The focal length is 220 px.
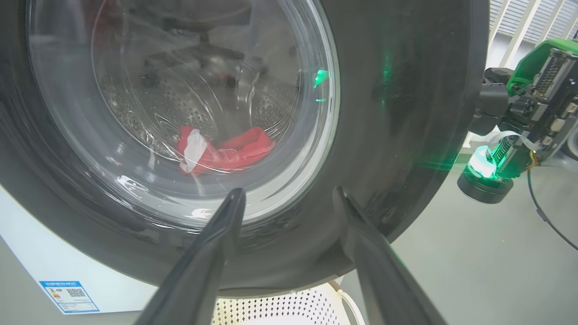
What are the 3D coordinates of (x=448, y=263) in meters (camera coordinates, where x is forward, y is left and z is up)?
(0.708, -0.522, -0.291)

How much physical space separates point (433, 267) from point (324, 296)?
1.503 feet

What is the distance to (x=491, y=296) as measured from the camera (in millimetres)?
609

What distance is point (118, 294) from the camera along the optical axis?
407 mm

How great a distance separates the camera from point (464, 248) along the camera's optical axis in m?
0.774

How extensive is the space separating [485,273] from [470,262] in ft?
0.156

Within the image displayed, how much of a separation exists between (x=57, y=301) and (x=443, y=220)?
3.980 feet

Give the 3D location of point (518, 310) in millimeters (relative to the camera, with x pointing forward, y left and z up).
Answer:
(574, -641, -379)

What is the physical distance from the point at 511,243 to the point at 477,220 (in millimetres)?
144

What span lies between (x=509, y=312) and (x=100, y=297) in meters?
0.992

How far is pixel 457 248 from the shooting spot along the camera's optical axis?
77.3cm

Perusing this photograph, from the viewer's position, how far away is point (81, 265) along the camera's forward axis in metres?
0.354

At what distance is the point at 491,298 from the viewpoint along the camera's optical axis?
605 millimetres

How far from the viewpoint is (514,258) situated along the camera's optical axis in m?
0.758

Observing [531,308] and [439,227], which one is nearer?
[531,308]

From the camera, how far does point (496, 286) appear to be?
64.1 cm

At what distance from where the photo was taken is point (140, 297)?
1.390 feet

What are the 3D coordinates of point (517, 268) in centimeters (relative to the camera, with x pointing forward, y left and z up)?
(71.2, -78.2, -32.1)

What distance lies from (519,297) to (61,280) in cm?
113.0
